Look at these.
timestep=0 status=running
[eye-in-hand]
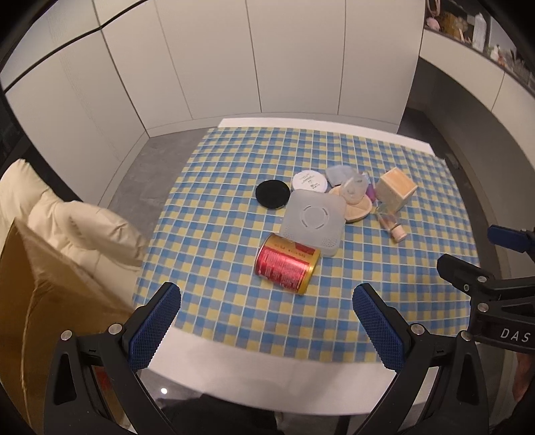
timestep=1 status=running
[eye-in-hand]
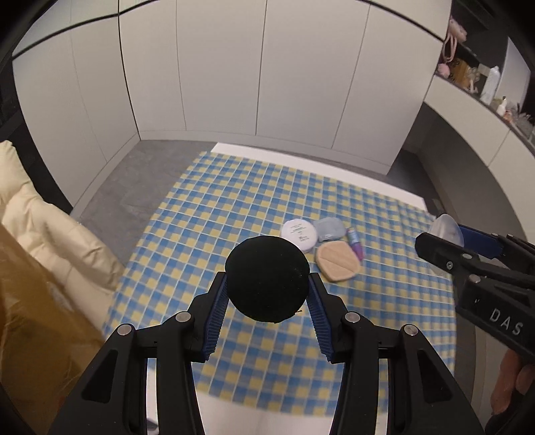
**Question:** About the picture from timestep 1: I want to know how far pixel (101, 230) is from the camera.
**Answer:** 798 mm.

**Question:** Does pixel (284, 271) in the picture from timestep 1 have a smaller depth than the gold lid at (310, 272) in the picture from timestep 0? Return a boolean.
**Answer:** True

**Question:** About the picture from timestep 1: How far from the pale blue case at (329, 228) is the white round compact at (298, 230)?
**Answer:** 54 mm.

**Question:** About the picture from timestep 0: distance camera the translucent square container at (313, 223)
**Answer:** 257 mm.

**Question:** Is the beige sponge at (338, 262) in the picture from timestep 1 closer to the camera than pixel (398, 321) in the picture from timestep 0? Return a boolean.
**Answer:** False

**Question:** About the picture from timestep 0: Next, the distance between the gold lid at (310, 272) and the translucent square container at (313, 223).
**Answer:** 76 mm.

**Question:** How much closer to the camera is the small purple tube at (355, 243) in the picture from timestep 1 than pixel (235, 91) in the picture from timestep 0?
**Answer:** 701 mm.

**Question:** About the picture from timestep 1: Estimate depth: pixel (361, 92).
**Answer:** 818 mm.

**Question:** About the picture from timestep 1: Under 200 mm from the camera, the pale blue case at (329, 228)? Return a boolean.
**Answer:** False

